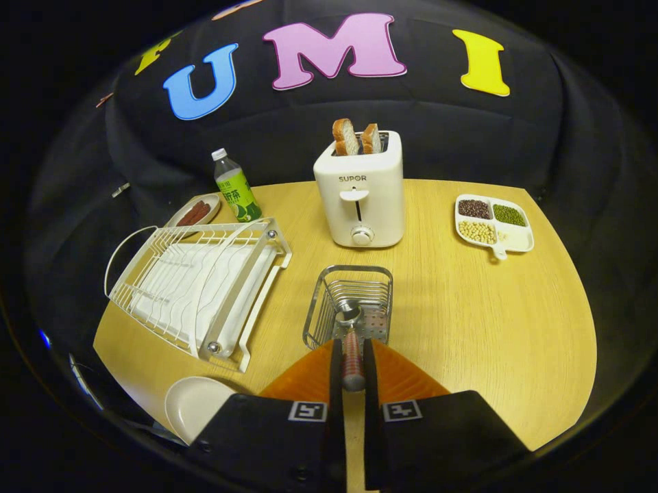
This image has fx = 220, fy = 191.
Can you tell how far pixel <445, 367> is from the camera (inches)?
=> 7.4 inches
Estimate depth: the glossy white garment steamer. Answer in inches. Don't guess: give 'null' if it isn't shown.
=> null
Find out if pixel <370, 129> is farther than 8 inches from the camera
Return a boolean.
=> True
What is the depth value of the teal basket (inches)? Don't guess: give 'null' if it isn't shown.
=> null
